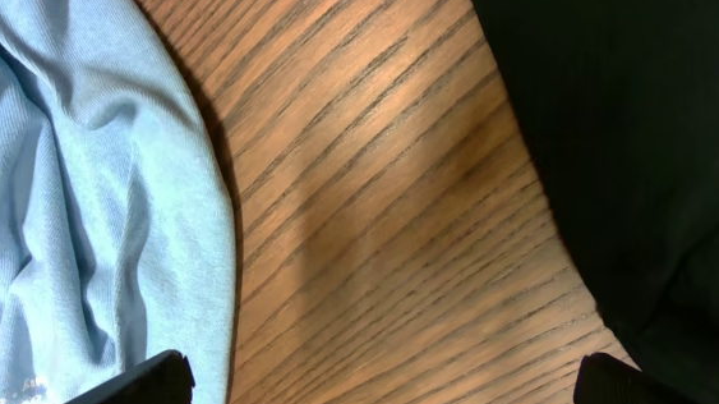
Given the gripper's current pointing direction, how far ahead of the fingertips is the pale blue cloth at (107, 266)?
Approximately 80 millimeters
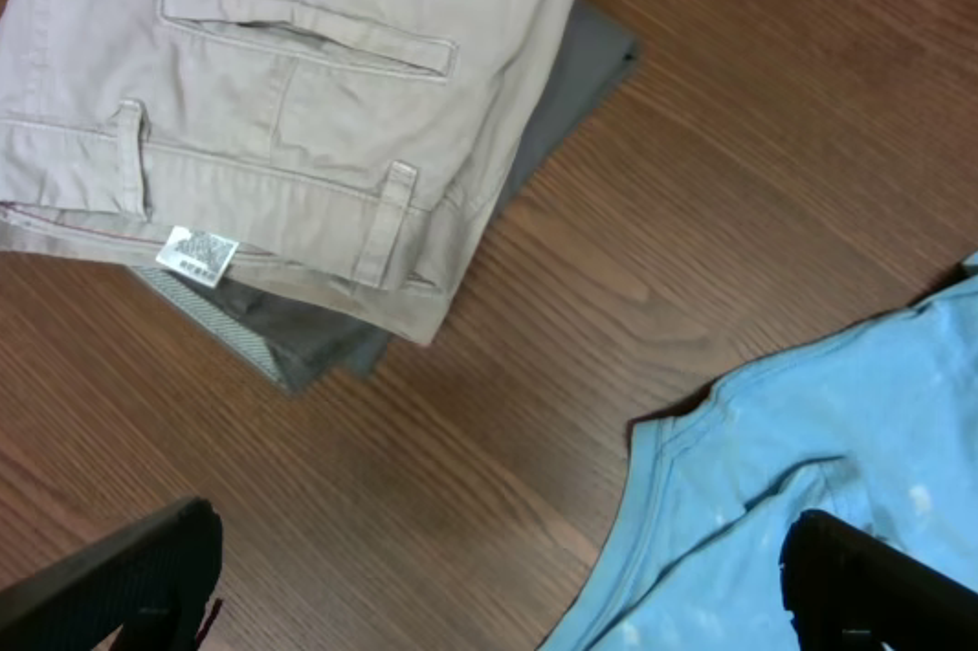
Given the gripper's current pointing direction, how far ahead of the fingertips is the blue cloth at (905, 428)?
Approximately 182 millimeters
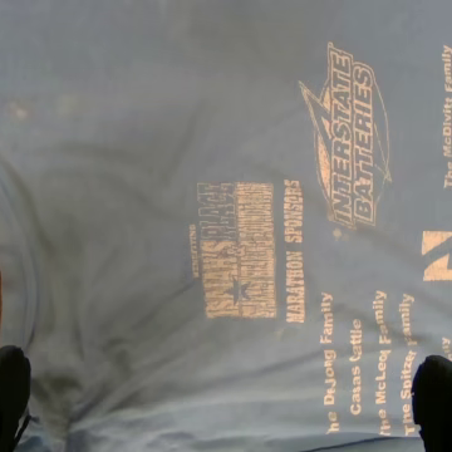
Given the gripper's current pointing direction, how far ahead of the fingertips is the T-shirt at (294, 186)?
Approximately 183 millimeters
